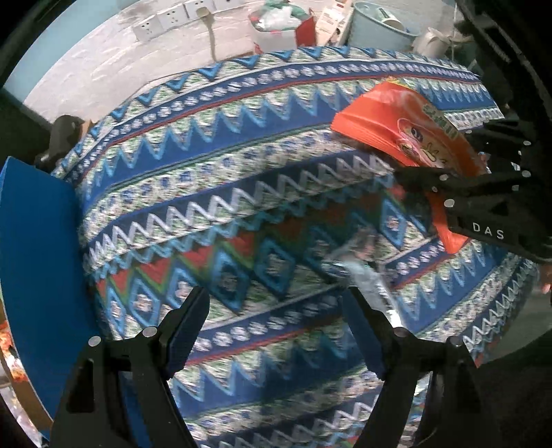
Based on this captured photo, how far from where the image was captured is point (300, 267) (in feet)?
0.507

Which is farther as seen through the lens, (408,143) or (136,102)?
(136,102)

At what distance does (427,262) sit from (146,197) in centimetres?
24.9

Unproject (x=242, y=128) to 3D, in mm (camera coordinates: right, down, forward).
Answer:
(-27, -89, 165)

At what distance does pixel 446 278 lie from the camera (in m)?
0.150

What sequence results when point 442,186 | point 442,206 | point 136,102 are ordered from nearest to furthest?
point 442,186 → point 442,206 → point 136,102

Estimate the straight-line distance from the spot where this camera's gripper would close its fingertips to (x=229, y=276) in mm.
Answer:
37

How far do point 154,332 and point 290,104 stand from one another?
0.196 metres

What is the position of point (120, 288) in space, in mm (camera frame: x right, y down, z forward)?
(-124, 45, 134)

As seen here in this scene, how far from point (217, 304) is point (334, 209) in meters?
0.115

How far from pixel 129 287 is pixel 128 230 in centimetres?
4.6

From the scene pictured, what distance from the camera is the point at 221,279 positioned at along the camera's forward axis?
14.7cm

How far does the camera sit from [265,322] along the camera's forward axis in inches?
5.72

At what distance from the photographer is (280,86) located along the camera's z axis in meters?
0.164

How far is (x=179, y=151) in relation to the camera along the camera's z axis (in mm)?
158

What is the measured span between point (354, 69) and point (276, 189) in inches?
6.34

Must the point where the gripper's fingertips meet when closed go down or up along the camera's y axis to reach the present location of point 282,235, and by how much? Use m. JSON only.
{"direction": "up", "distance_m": 0.032}

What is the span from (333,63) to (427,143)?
12.6cm

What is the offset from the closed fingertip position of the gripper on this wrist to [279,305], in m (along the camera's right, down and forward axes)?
(0.004, 0.019, 0.018)

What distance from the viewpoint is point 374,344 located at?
0.068 m

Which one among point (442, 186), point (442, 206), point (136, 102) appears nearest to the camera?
point (442, 186)

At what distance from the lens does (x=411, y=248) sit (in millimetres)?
158

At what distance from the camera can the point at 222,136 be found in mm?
163

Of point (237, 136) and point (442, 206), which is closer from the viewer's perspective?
point (442, 206)

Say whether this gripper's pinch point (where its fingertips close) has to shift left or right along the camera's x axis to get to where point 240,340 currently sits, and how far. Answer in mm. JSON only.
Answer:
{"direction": "left", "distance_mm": 25}

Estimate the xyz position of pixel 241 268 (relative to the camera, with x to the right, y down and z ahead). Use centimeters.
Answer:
(-2.4, 2.7, 15.1)

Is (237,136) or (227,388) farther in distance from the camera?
(237,136)
